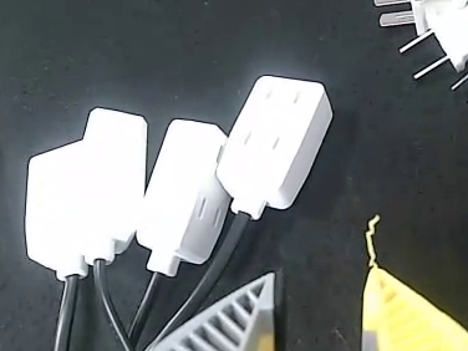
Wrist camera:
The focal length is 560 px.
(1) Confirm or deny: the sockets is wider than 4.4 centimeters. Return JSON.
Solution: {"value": false}
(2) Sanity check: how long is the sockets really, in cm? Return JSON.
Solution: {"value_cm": 5.8}
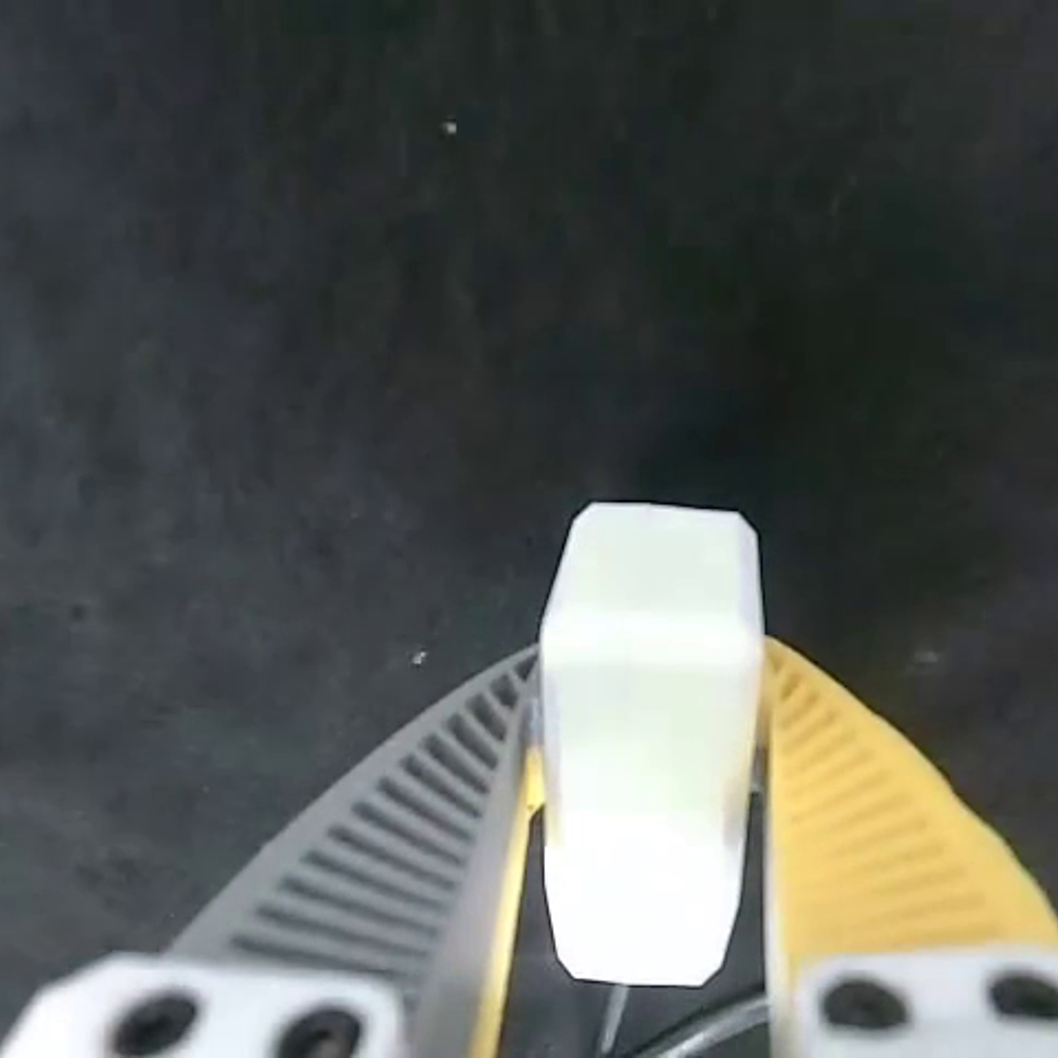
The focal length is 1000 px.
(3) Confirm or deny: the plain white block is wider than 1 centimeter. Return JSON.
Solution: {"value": true}
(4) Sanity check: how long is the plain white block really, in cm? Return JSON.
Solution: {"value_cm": 5.8}
